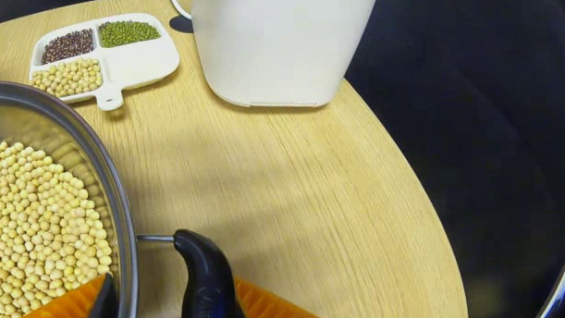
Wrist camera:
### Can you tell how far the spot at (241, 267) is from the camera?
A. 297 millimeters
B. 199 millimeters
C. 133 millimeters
B

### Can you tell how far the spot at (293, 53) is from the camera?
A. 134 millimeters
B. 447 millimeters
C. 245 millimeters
C

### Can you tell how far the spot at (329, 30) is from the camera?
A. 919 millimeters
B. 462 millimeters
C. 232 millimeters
C

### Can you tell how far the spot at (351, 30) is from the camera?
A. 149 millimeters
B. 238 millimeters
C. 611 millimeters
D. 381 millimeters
B

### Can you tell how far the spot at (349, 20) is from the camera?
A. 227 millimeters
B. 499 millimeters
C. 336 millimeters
A

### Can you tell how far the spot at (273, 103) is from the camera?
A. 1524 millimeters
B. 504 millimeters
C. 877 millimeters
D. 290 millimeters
D

